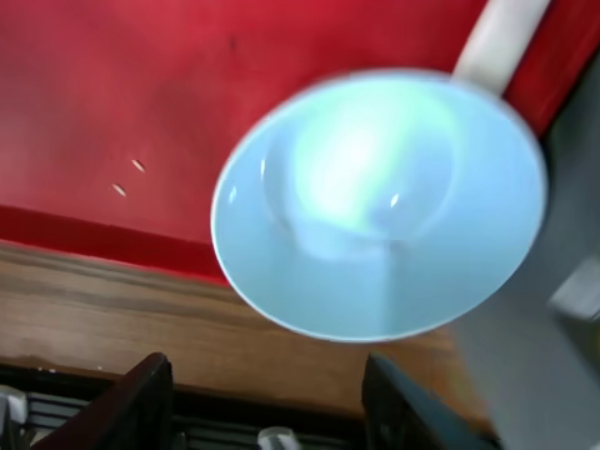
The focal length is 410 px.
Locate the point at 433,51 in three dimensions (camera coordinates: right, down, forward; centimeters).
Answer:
(5.1, -6.6, 15.9)

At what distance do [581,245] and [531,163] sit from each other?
47mm

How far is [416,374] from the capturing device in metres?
0.28

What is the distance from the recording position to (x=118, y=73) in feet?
0.53

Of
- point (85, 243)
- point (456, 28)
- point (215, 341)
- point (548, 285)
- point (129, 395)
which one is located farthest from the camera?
point (215, 341)

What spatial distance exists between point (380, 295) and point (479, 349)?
0.06 meters

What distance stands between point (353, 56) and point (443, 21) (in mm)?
34

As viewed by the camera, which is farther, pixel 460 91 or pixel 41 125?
pixel 41 125

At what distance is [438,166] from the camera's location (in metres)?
0.18

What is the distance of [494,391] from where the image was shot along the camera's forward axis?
20.0cm

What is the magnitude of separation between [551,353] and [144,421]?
162mm

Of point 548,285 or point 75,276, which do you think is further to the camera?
point 75,276

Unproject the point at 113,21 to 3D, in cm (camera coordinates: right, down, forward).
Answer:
(-7.3, -7.9, 15.1)

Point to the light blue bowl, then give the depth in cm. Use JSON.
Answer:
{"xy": [383, 205], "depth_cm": 19.7}

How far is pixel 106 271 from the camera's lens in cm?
23.0

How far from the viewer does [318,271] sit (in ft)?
0.67

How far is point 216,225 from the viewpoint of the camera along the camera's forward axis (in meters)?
0.15

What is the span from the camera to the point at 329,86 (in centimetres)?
12.8
